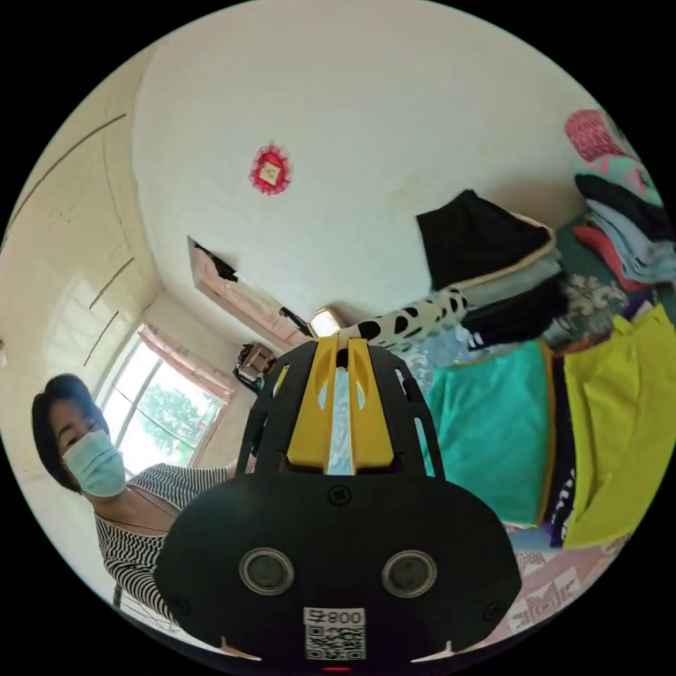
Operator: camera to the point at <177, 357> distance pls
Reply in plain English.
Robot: It's 300 cm away.
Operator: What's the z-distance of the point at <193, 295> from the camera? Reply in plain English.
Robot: Close to 276 cm.
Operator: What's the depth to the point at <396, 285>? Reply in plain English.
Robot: I'd say 122 cm.
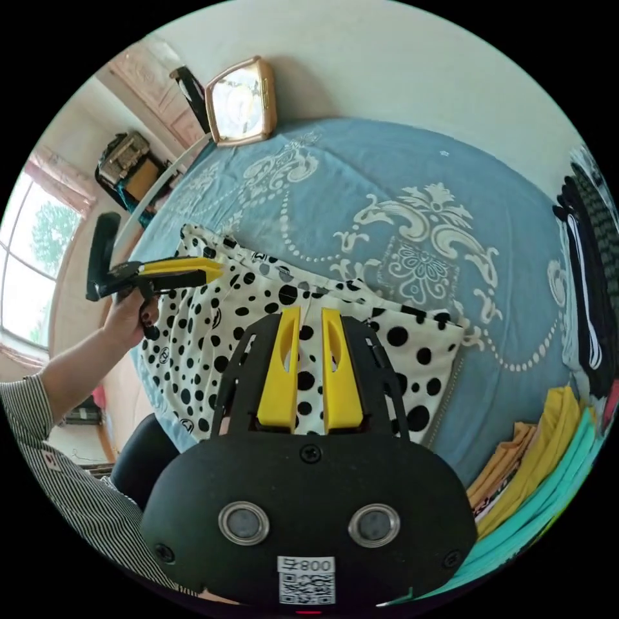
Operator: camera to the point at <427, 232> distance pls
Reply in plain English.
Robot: It's 26 cm away.
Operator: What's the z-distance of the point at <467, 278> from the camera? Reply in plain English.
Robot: Close to 22 cm.
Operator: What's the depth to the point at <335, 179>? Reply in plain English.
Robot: I'd say 34 cm.
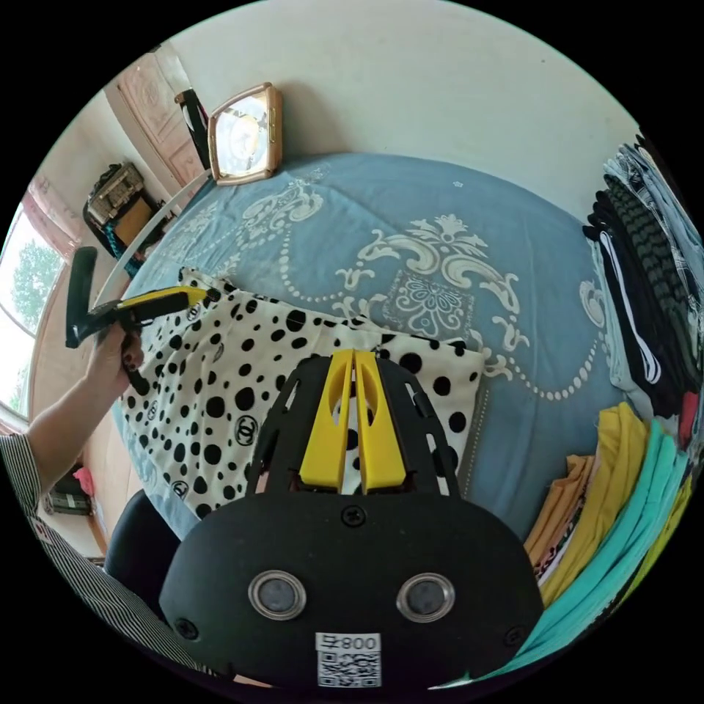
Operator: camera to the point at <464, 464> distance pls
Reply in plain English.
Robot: It's 20 cm away.
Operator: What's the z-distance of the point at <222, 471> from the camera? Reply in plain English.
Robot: Close to 24 cm.
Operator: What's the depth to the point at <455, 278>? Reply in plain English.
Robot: I'd say 29 cm.
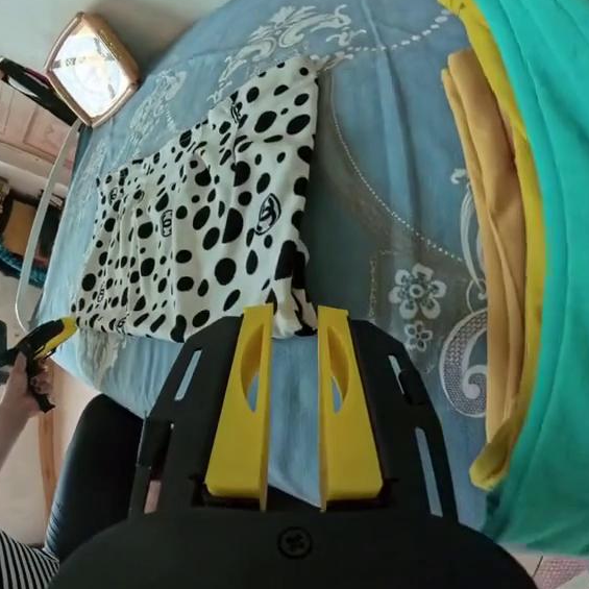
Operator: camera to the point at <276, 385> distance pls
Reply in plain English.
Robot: It's 26 cm away.
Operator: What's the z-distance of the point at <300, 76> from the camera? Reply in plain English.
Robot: Close to 32 cm.
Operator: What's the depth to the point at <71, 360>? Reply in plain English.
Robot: I'd say 61 cm.
